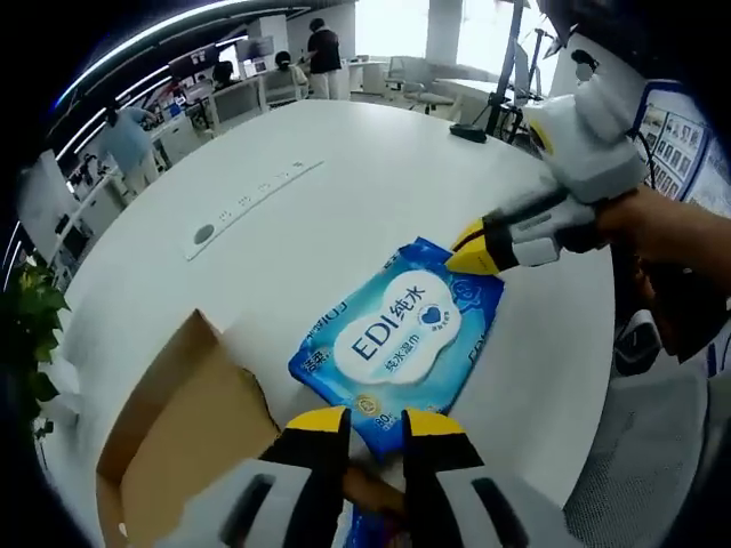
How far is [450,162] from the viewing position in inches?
15.56

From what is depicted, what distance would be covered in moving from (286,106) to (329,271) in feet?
2.991

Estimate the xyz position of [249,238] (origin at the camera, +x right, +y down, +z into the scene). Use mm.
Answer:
(-174, -83, 289)

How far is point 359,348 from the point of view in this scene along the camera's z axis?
175mm

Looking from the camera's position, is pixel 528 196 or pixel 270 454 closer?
pixel 270 454

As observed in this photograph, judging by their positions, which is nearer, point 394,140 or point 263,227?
point 263,227

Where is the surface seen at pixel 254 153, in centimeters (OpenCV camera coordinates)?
(-28.9, -34.2, 43.7)

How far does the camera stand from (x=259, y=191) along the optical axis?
1.138 ft

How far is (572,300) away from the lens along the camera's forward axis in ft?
0.797

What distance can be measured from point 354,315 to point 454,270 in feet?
0.305

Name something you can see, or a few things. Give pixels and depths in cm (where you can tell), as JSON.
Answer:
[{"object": "grey power strip", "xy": [257, 201], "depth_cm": 33.1}, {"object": "open cardboard shoe box", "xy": [183, 445]}, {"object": "white table", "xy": [342, 171], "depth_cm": 36.7}]

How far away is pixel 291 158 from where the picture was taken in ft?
1.328

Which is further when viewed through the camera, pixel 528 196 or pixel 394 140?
pixel 394 140

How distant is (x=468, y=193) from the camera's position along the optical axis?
0.342m

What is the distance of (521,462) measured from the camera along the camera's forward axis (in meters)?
0.154

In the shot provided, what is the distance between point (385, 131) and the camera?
471 millimetres

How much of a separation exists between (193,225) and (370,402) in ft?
1.318

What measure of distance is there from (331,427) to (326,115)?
77.5 cm
